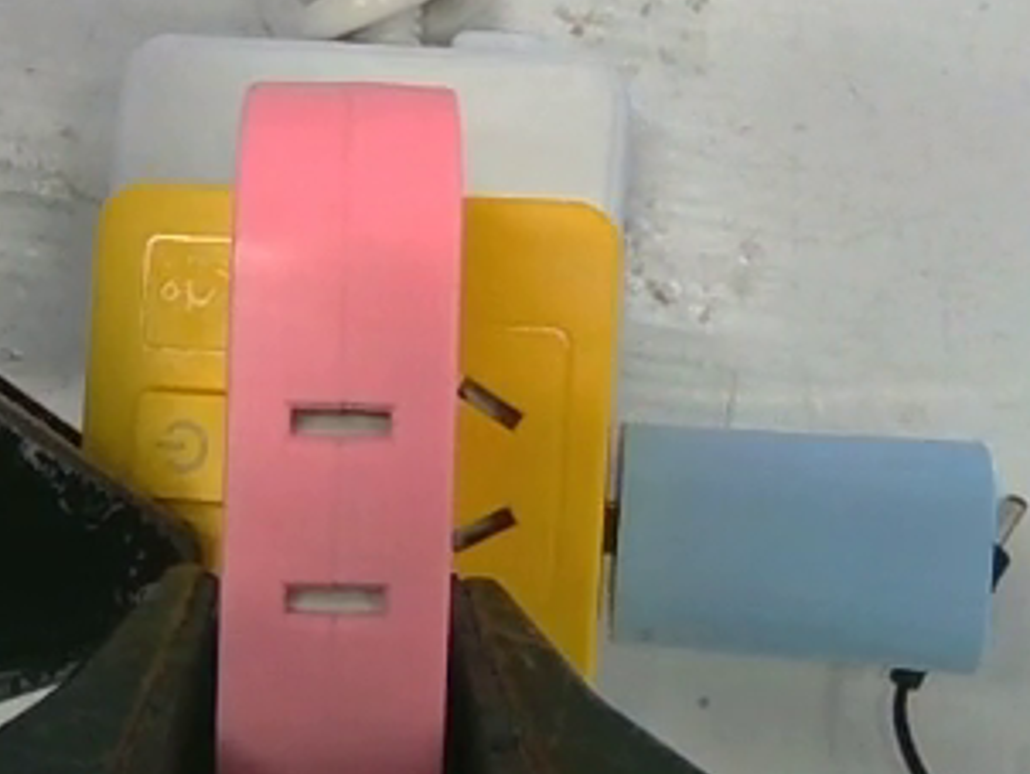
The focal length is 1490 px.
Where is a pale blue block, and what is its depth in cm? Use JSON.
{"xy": [803, 537], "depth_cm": 16.9}
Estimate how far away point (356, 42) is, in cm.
23.9
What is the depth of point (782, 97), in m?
0.243
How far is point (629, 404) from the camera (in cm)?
24.5
